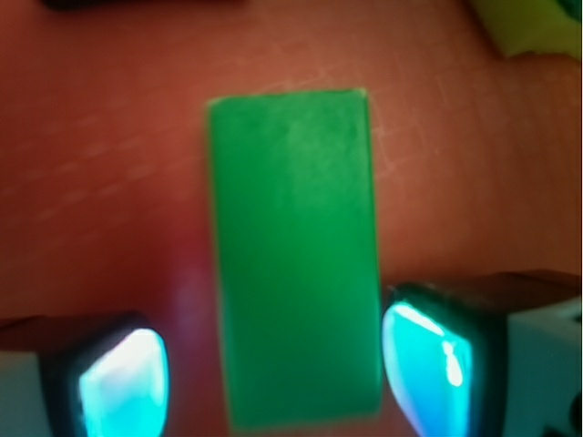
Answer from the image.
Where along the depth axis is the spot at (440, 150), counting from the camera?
Approximately 7.1 centimeters.
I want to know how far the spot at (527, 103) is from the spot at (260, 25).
My estimate is 7.1 centimeters.
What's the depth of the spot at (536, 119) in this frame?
Approximately 7.2 centimeters.
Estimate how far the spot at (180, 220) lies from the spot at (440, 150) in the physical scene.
Approximately 6.3 centimeters.
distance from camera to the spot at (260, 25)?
The spot at (260, 25) sits about 6.7 centimeters away.
